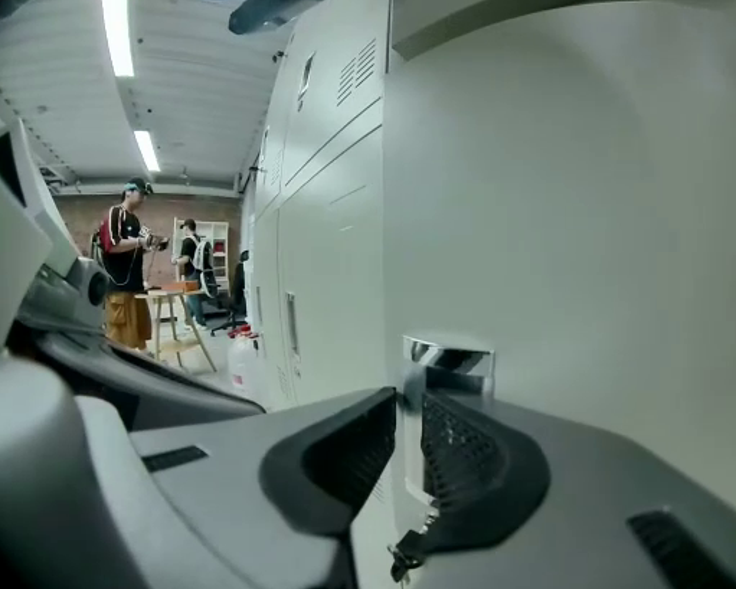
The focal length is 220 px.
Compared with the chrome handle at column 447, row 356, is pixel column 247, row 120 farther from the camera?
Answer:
yes
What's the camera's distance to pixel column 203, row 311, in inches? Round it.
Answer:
135 inches
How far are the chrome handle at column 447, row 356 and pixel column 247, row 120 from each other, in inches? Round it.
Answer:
149 inches
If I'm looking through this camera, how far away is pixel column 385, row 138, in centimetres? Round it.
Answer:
13 centimetres
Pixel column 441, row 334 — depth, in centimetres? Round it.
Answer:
12 centimetres
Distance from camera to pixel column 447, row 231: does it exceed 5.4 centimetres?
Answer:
yes
